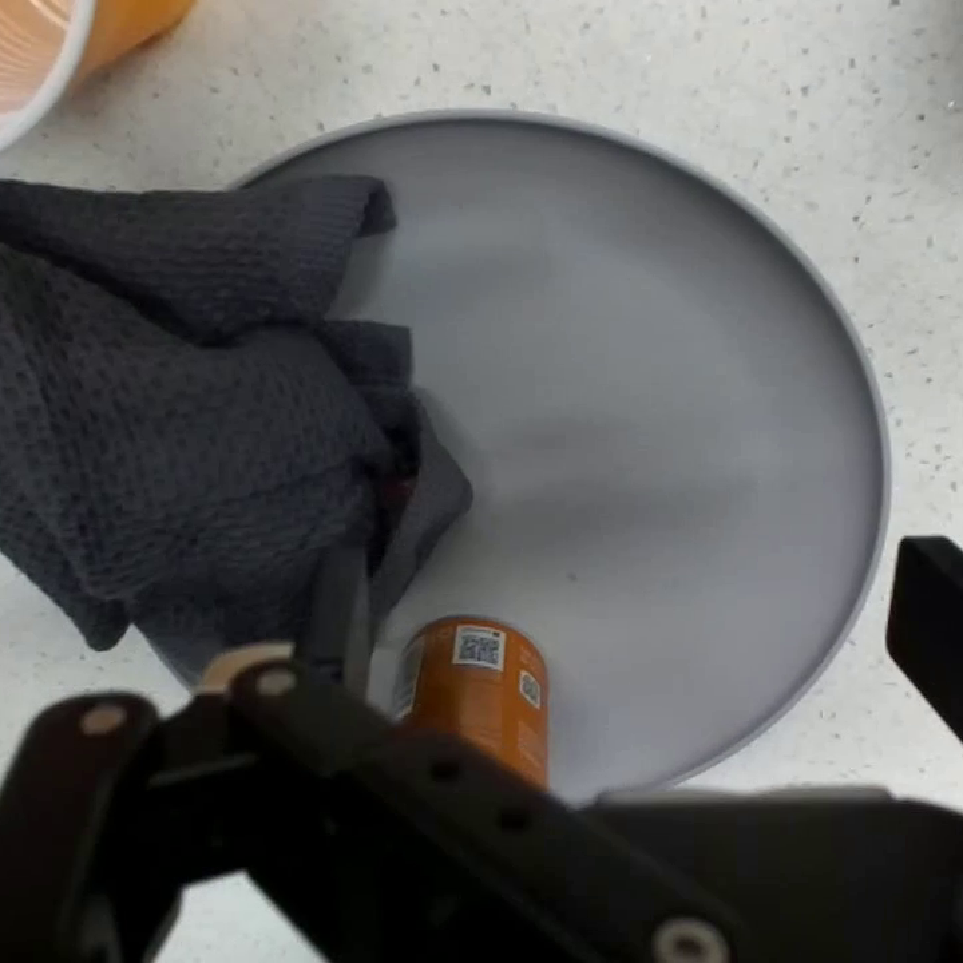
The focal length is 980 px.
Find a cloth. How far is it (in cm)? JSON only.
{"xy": [173, 430], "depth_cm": 24.6}
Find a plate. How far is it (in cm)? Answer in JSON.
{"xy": [642, 372], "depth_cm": 31.4}
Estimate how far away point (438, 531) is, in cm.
30.1
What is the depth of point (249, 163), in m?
0.30
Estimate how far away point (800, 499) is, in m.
0.33
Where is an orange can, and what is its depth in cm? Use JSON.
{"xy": [470, 673], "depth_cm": 33.1}
